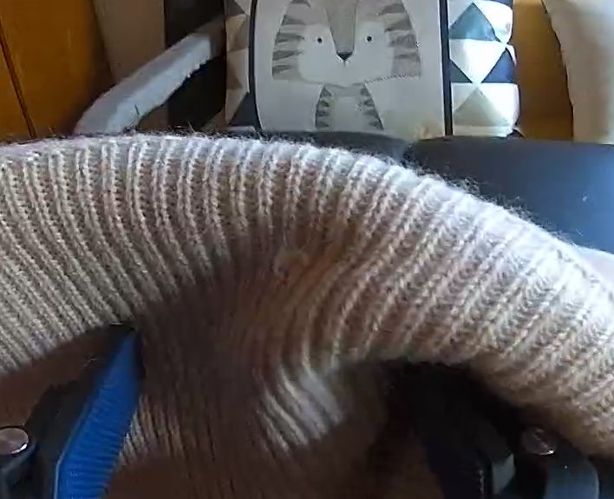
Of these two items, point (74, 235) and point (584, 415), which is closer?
point (584, 415)

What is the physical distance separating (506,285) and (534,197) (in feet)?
0.988

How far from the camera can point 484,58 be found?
2.424ft

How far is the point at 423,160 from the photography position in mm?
409

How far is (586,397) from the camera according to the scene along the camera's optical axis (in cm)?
7.4

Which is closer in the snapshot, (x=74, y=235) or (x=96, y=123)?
(x=74, y=235)

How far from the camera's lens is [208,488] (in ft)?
0.383

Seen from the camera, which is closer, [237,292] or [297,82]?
[237,292]

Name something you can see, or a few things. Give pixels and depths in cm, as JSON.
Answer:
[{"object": "fuzzy beige knit sweater", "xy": [244, 261], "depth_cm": 9.8}]

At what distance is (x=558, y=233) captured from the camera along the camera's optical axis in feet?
1.030

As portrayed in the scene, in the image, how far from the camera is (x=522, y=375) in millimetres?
79

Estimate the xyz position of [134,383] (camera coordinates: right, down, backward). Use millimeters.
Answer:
(-36, 29, -106)

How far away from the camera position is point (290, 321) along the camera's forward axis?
0.311 ft

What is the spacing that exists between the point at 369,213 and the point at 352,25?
778mm

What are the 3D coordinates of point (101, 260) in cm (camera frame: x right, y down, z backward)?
(-4.1, 0.3, -10.2)

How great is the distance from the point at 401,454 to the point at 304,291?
0.149ft

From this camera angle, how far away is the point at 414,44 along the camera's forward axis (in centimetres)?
75.4

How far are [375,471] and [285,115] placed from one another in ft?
2.584
